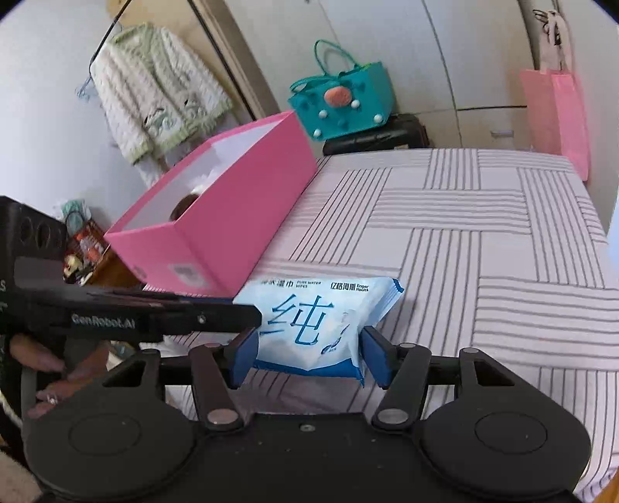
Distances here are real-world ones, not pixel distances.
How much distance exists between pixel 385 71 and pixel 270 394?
3.481ft

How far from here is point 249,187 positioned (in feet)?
1.052

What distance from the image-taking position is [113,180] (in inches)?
54.91

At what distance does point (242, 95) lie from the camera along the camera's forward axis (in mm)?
884

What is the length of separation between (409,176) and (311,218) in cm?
14.1

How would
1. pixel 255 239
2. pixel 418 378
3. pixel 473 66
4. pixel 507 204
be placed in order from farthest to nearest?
pixel 473 66 > pixel 255 239 > pixel 507 204 > pixel 418 378

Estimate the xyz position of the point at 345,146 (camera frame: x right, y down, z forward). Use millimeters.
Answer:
(132, -415, 912)

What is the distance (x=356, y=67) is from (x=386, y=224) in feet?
2.879

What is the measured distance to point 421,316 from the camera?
0.200m

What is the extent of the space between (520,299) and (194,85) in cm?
142.2

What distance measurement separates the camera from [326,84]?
786mm

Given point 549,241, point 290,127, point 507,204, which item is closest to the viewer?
point 549,241

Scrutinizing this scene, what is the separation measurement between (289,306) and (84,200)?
1.670 m

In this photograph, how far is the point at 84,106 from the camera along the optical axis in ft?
3.656

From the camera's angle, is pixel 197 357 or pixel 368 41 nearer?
pixel 197 357

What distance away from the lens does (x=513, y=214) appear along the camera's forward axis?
0.229m

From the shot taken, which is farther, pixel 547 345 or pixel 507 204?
pixel 507 204

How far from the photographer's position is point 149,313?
0.404 ft

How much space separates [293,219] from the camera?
0.370 m

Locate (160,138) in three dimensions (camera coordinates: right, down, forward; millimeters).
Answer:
(-619, -553, 1018)

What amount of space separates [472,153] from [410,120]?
626 millimetres

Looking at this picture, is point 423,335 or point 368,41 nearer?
point 423,335

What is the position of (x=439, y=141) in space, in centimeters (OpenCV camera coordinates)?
(52.5, -50.2, 97.1)
